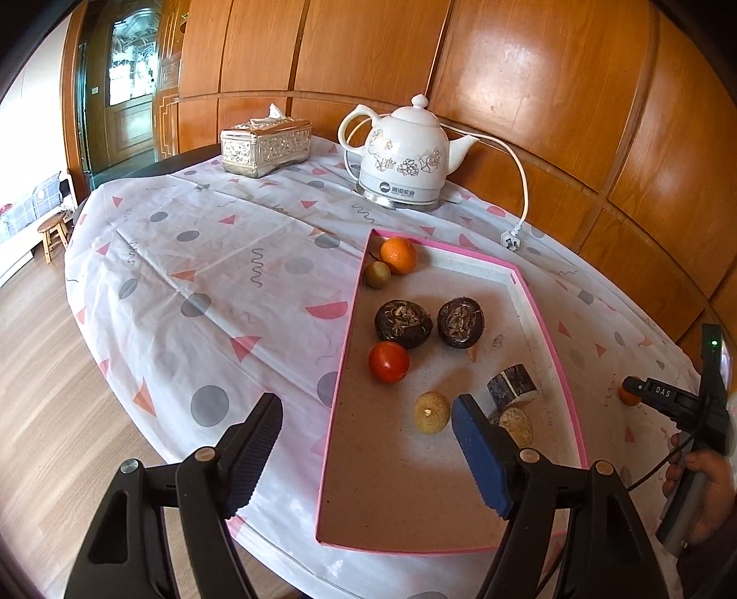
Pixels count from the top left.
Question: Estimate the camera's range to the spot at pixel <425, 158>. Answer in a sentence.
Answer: The distance between the lens and the spot at pixel <425, 158> is 0.371m.

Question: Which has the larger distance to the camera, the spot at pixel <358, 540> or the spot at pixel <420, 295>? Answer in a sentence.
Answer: Between the spot at pixel <420, 295> and the spot at pixel <358, 540>, the one that lies farther from the camera is the spot at pixel <420, 295>.

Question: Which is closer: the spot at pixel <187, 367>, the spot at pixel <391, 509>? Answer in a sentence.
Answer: Checking the spot at pixel <187, 367> against the spot at pixel <391, 509>, the one with less depth is the spot at pixel <391, 509>.

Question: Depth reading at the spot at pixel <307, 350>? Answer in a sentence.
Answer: The spot at pixel <307, 350> lies at roughly 0.213m from the camera.

